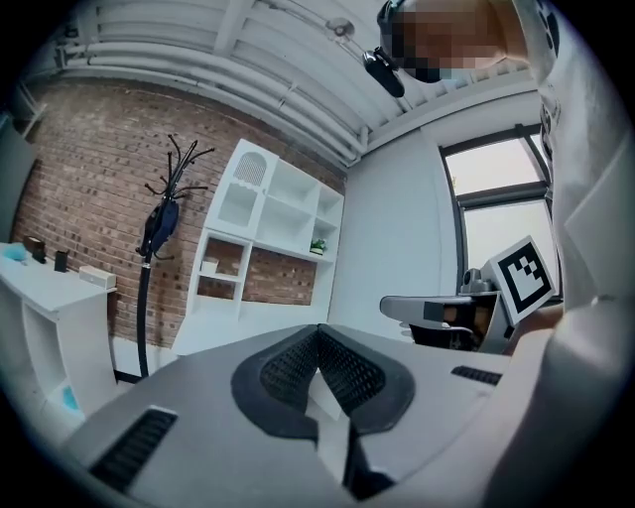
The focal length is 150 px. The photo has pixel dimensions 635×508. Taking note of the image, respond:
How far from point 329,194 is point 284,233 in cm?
58.3

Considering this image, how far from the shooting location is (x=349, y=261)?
165.5cm

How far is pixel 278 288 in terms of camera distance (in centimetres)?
134.6

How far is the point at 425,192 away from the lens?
3.712 ft

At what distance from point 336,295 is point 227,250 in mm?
1220

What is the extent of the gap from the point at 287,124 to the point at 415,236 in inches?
66.33

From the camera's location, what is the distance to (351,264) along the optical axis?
5.333 ft

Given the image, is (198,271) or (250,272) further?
(250,272)

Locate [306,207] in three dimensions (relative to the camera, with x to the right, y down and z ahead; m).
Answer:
(-0.095, -0.395, 1.362)

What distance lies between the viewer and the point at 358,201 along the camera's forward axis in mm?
1754

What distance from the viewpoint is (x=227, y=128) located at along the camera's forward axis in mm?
1089

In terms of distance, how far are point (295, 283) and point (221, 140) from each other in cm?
154.3

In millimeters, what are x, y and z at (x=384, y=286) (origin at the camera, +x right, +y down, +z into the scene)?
(616, 325, 1273)

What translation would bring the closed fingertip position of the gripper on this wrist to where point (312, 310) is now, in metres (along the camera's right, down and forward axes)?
(-0.050, 0.534, 1.307)

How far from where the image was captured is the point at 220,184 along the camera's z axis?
79.4 cm

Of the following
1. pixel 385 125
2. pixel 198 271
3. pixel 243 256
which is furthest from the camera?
pixel 385 125

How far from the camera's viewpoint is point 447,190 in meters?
0.986

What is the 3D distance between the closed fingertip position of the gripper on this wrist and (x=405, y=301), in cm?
11.0

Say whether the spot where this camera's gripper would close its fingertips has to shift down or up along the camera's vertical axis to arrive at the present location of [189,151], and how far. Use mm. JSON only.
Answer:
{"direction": "up", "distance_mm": 685}

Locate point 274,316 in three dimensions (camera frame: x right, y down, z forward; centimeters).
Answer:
(-33.3, 52.2, 111.6)

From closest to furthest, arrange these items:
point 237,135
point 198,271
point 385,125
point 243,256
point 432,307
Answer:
point 432,307 → point 198,271 → point 243,256 → point 237,135 → point 385,125

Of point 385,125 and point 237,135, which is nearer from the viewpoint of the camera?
point 237,135

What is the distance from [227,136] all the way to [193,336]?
1605 millimetres

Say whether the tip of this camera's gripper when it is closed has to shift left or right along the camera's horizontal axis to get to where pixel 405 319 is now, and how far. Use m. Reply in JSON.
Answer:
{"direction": "right", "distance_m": 0.098}

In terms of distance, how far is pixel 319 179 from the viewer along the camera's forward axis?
172.9 cm

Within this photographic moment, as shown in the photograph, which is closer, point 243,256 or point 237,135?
point 243,256

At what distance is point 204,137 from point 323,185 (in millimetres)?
1197
